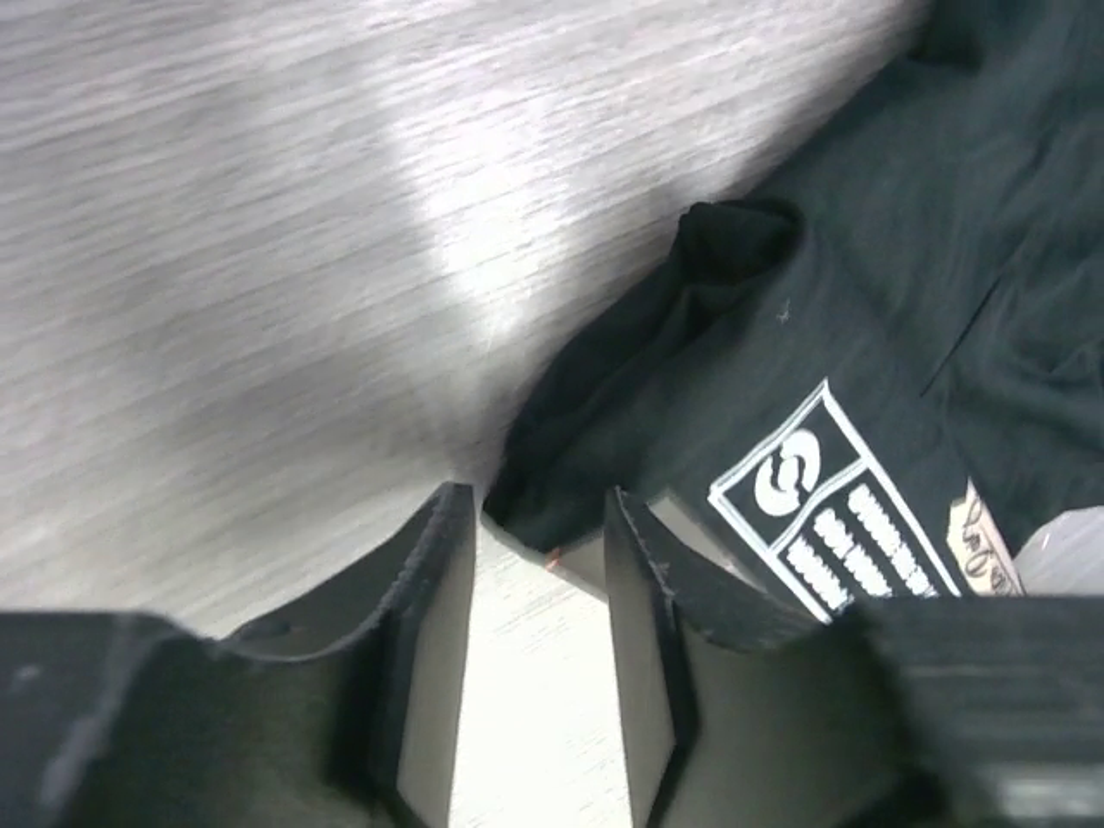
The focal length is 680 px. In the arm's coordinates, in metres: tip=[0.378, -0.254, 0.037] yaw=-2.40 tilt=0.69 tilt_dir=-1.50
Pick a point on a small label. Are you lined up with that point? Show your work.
Small label: at (811, 499)
Spot straight below the gripper: (524, 488)
Offset right in the picture ≈ 0.069 m
Offset up in the picture ≈ -0.009 m
Picture right, in the arm's axes = (cos(yaw), sin(yaw)) = (cos(-2.40), sin(-2.40)) = (-0.737, -0.675)
Picture up, in the arm's axes = (-sin(yaw), cos(yaw)) = (0.675, -0.737)
Move = offset right × picture right + offset up × picture up = 0.069 × (-0.737, -0.675) + (-0.009) × (0.675, -0.737) = (-0.057, -0.040) m
Goal = tip + move = (0.378, -0.254) + (-0.057, -0.040) = (0.321, -0.294) m
Length of the move = √((-0.057)² + (-0.040)²) = 0.070 m
Lined up (within 0.02 m)? 0.070 ≥ 0.02, so no
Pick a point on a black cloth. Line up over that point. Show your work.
Black cloth: at (909, 271)
Spot straight below the gripper: (524, 488)
Offset right in the picture ≈ 0.118 m
Offset up in the picture ≈ 0.043 m
Picture right, in the arm's axes = (cos(yaw), sin(yaw)) = (cos(-2.40), sin(-2.40)) = (-0.737, -0.675)
Picture up, in the arm's axes = (-sin(yaw), cos(yaw)) = (0.675, -0.737)
Move = offset right × picture right + offset up × picture up = 0.118 × (-0.737, -0.675) + 0.043 × (0.675, -0.737) = (-0.058, -0.111) m
Goal = tip + move = (0.378, -0.254) + (-0.058, -0.111) = (0.320, -0.365) m
Length of the move = √((-0.058)² + (-0.111)²) = 0.125 m
Already lined up (within 0.02 m)? 0.125 ≥ 0.02, so no
